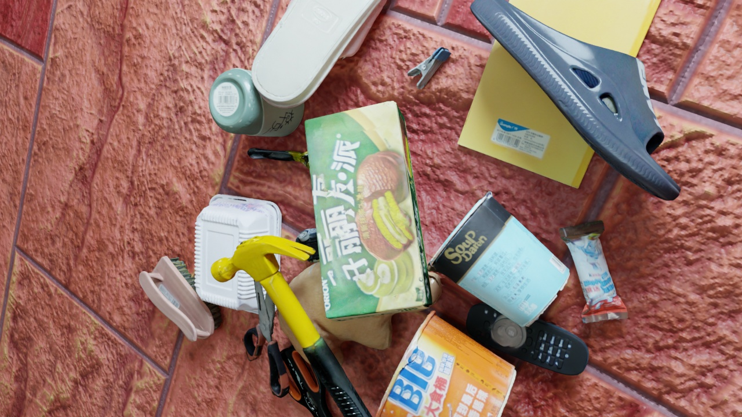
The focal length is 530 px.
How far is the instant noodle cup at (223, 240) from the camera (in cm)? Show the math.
Opposite edges: (238, 196), (238, 310)
Actual size: about 16.9 cm
Size in pixels = 310 - 196 = 114 px
Distance = focal length * actual size / size in pixels = 530 * 16.9 / 114 = 78.6 cm
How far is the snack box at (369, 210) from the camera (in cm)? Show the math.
Opposite edges: (354, 108), (379, 314)
Actual size: about 24.1 cm
Size in pixels = sqrt((379 - 354)^2 + (314 - 108)^2) = 208 px
Distance = focal length * actual size / size in pixels = 530 * 24.1 / 208 = 61.4 cm
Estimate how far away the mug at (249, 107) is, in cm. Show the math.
Opposite edges: (208, 103), (303, 103)
Actual size: about 12.4 cm
Size in pixels = 303 - 208 = 95 px
Distance = focal length * actual size / size in pixels = 530 * 12.4 / 95 = 69.2 cm
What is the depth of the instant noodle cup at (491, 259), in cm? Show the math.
Opposite edges: (455, 227), (550, 305)
Actual size: about 13.1 cm
Size in pixels = sqrt((550 - 455)^2 + (305 - 227)^2) = 123 px
Distance = focal length * actual size / size in pixels = 530 * 13.1 / 123 = 56.4 cm
